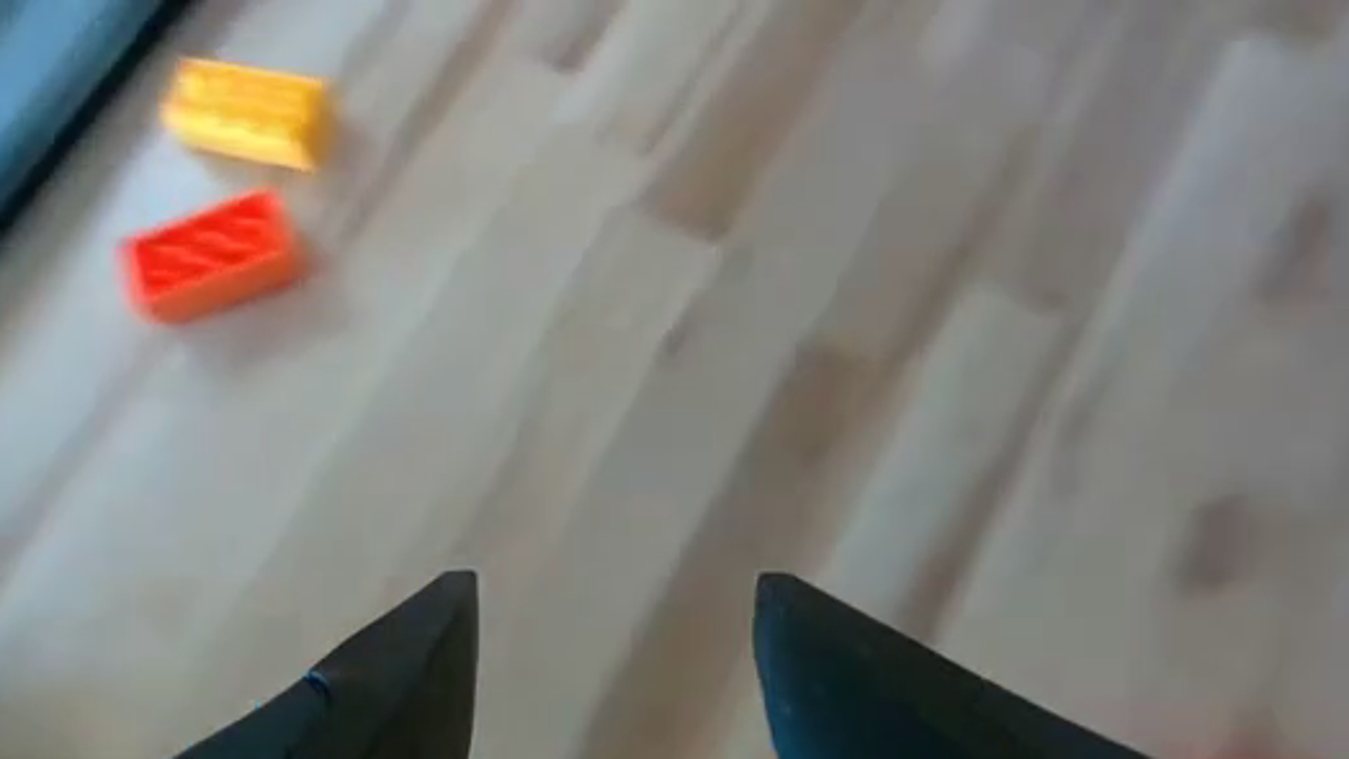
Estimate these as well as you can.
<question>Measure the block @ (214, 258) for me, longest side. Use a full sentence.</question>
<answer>In the real world, the longest dimension of the block @ (214, 258) is about 0.069 m.</answer>
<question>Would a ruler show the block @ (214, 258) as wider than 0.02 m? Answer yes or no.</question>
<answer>Yes.</answer>
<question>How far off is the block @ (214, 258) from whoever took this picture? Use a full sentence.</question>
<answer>The camera depth at the block @ (214, 258) is 0.329 m.</answer>
